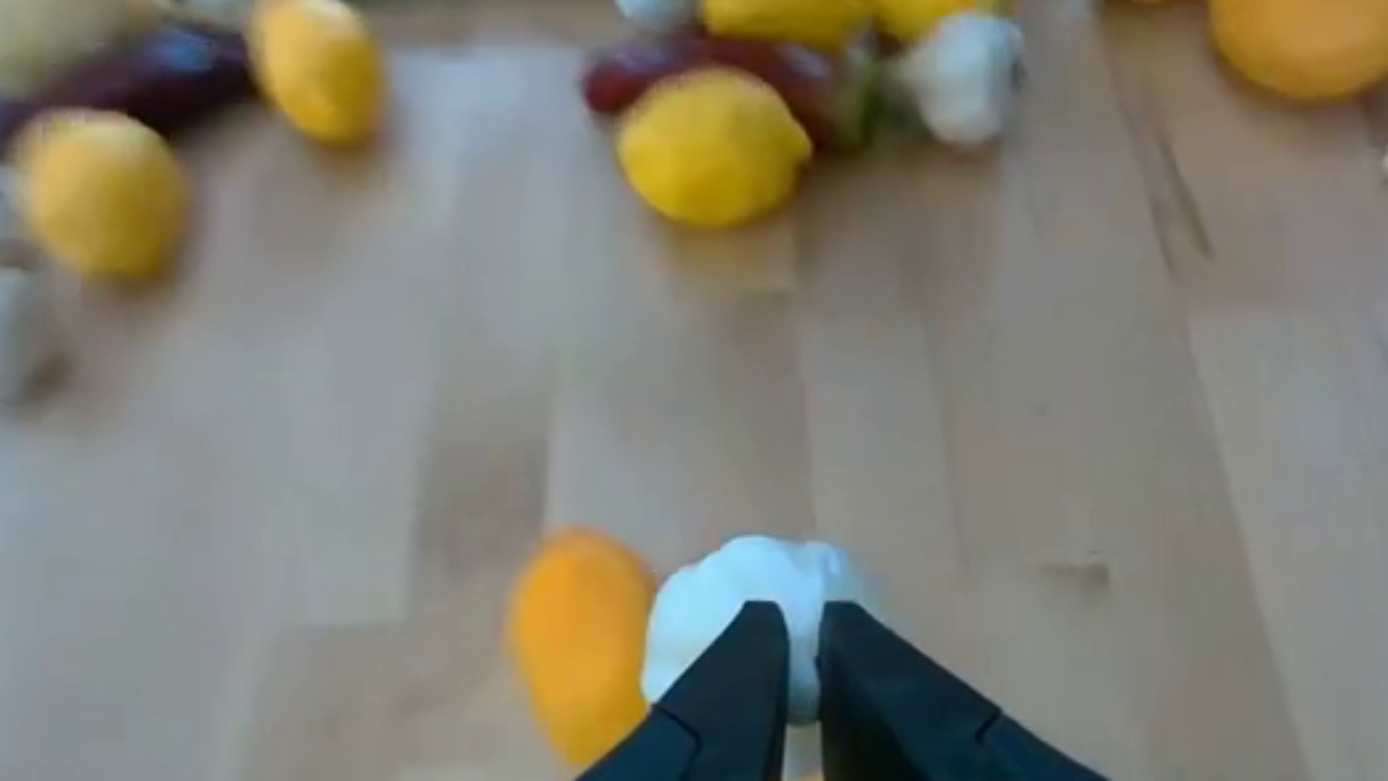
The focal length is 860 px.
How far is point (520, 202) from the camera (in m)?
0.355
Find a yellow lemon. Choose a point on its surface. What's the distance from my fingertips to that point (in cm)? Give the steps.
Where the fingertips would meet: pixel (807, 635), depth ≈ 11.0 cm
Yellow lemon: pixel (711, 144), depth ≈ 31.1 cm
Ahead = object depth - fingertip depth = 31.1 - 11.0 = 20.1 cm
Right of the fingertips ≈ -1.6 cm
Down from the fingertips ≈ -14.3 cm
Distance = sqrt(ahead^2 + right^2 + down^2) = sqrt(20.1^2 + (-1.6)^2 + (-14.3)^2) = 24.7 cm
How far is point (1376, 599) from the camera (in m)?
0.272
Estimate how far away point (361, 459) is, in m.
0.314
